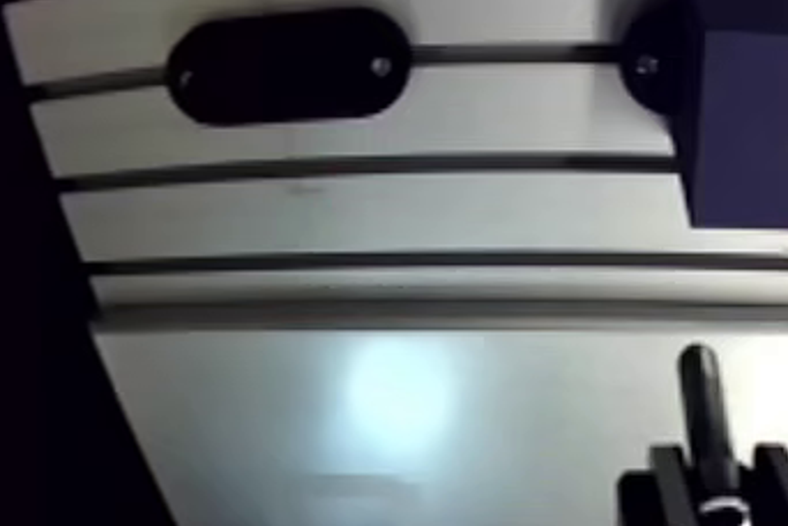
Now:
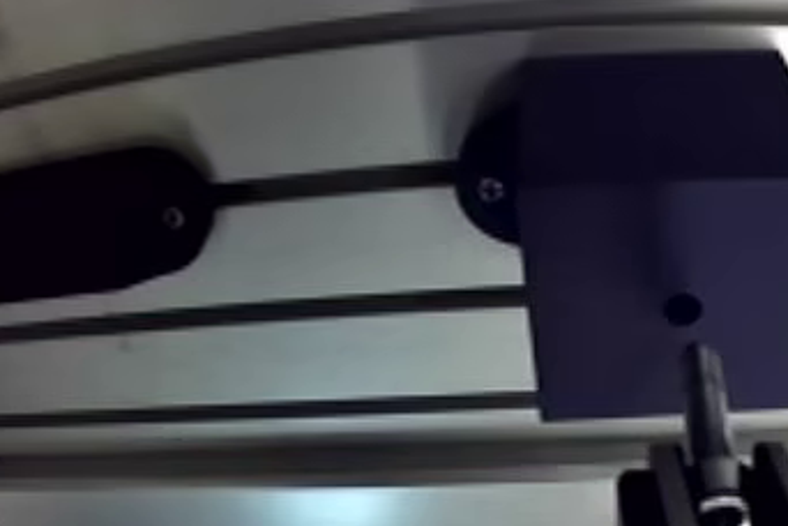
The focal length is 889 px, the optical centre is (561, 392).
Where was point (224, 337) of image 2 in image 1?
[391, 186]
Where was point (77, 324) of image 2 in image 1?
[252, 168]
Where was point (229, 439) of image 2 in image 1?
[369, 288]
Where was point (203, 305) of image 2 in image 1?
[379, 154]
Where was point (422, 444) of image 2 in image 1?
[543, 299]
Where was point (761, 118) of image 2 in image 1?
out of view
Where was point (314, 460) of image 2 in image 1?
[446, 309]
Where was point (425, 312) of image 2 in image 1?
[569, 173]
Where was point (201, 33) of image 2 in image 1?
out of view
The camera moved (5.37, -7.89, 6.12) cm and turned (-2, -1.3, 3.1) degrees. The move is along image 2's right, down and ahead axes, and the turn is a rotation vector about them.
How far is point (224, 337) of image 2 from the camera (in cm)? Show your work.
In image 1: (391, 186)
Lens distortion: too large to triangulate
Estimated depth ≈ 31.1 cm
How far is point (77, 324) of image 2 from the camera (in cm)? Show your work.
In image 1: (252, 168)
Lens distortion: too large to triangulate
Estimated depth ≈ 30.7 cm
